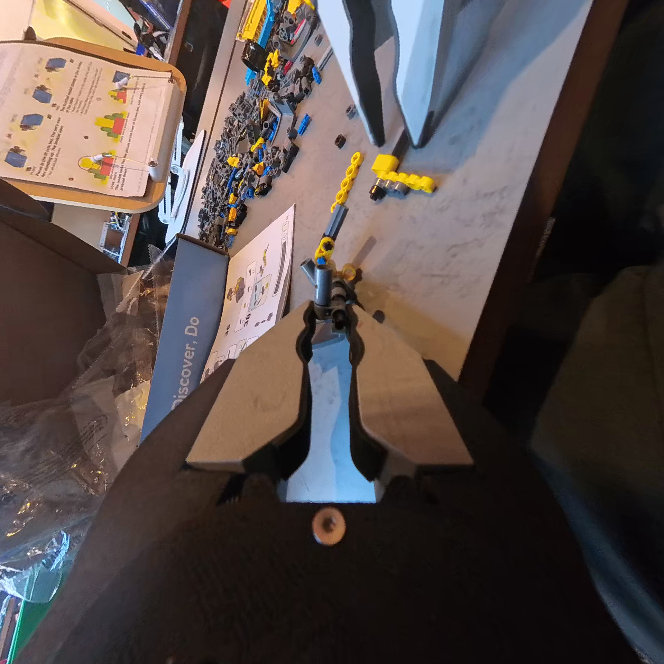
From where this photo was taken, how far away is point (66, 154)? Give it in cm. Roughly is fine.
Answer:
44 centimeters
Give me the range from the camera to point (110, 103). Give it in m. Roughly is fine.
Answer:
0.48 meters
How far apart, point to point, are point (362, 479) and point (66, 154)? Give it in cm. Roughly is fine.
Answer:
63 centimeters
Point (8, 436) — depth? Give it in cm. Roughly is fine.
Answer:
24 centimeters
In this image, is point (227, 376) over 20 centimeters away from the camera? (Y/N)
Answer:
N
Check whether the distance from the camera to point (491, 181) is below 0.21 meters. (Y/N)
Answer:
Y
